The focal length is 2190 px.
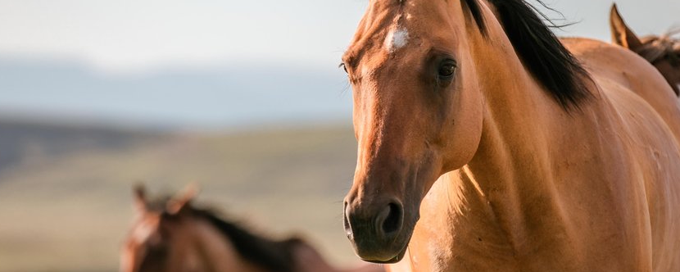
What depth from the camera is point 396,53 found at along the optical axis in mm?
5983

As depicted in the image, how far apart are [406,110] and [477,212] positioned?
1.11 meters

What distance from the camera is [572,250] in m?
6.93

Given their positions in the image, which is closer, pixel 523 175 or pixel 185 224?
pixel 523 175

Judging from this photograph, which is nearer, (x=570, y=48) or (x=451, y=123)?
(x=451, y=123)

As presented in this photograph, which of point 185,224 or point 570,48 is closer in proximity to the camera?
point 570,48

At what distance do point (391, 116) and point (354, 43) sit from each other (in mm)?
483

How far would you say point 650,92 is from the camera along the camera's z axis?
978 centimetres

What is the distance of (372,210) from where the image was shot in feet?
18.3

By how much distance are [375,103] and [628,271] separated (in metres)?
1.63

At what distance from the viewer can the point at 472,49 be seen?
21.5ft

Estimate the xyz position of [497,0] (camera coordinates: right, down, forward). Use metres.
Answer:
(0.53, -0.46, 7.42)

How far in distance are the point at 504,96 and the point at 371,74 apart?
86 cm

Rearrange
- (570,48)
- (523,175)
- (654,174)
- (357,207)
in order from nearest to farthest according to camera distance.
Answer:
(357,207)
(523,175)
(654,174)
(570,48)

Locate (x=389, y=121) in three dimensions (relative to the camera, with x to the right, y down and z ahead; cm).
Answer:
(13, -4, 582)

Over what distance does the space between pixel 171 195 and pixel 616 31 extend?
9.60 metres

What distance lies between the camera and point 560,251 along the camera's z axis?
6.91 metres

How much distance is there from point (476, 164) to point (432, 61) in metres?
0.80

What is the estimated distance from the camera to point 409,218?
5.78 metres

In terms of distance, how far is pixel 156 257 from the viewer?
1780 centimetres

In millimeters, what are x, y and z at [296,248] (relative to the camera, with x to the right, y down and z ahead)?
(-384, 988, 19223)

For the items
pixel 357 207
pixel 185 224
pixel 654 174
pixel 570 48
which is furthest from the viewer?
pixel 185 224

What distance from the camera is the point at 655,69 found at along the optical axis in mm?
10236
